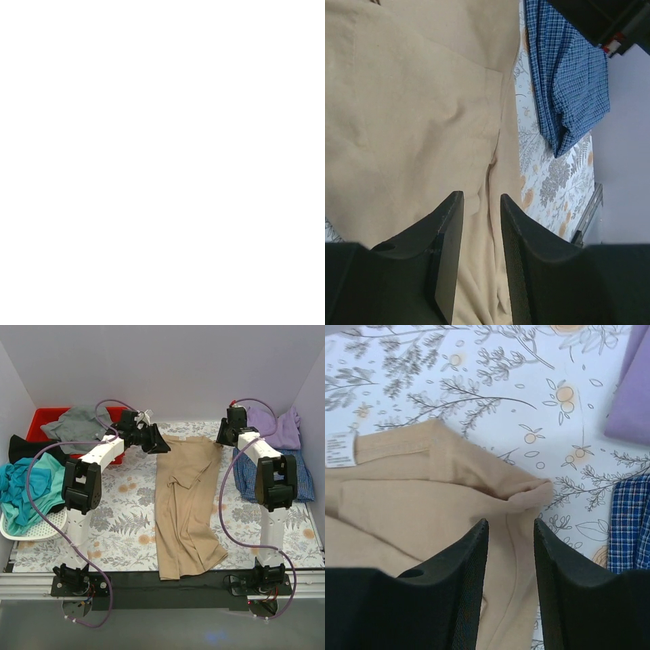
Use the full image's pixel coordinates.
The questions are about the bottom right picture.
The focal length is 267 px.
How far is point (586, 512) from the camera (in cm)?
20.5
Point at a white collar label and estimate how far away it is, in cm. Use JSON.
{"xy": [340, 450], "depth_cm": 23.9}
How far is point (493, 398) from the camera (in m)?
0.213
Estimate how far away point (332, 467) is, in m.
0.243
